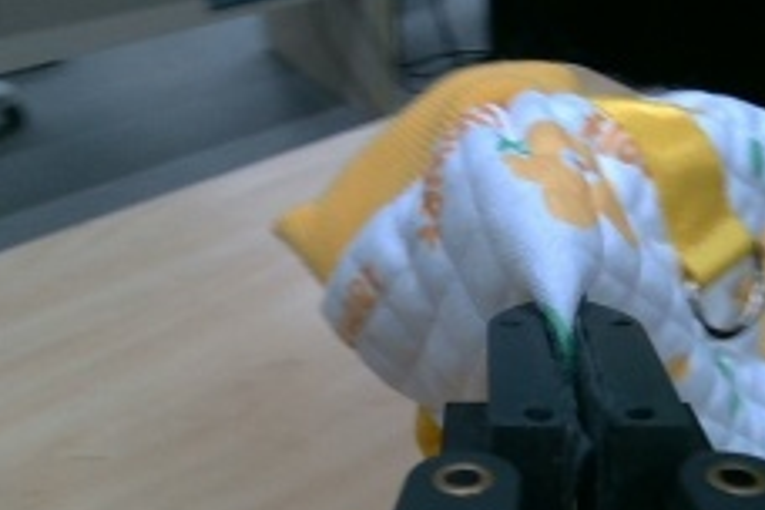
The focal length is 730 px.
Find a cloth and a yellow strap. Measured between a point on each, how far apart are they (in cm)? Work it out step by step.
Cloth: at (538, 192), depth ≈ 12.2 cm
Yellow strap: at (712, 239), depth ≈ 16.2 cm
Difference in the image plane ≈ 4.2 cm
Depth difference = 16.2 - 12.2 = 4.0 cm
Straight-line distance = √(difference in the image plane² + depth difference²) = √(4.2² + 4.0²) = 5.8 cm
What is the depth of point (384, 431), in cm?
34.5
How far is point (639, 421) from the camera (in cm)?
7.3
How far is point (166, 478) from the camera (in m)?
0.321
